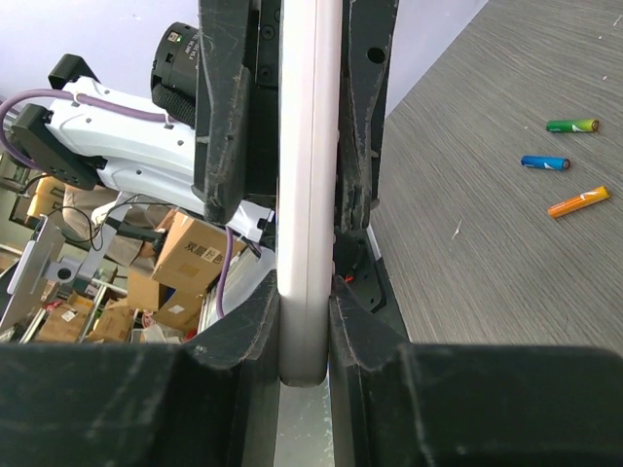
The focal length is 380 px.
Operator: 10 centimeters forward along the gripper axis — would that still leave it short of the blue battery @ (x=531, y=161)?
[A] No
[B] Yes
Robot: B
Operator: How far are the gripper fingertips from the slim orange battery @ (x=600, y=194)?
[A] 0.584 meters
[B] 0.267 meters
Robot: B
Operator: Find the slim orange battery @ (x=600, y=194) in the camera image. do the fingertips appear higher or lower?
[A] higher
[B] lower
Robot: B
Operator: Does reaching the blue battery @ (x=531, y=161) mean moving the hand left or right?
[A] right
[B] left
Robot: A
